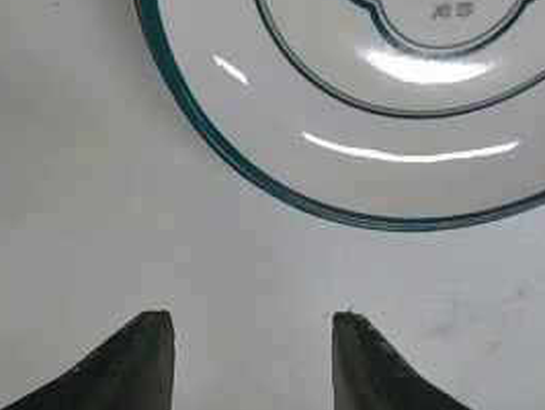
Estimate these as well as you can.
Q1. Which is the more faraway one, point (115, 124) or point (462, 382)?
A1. Point (462, 382).

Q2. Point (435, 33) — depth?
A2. Roughly 23.7 centimetres.

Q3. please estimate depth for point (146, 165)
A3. Roughly 25.1 centimetres.

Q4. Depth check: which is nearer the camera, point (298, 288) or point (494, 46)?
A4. Point (494, 46).

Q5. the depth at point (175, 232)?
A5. Roughly 26.8 centimetres.

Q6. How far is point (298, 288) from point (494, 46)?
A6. Roughly 10.9 centimetres.

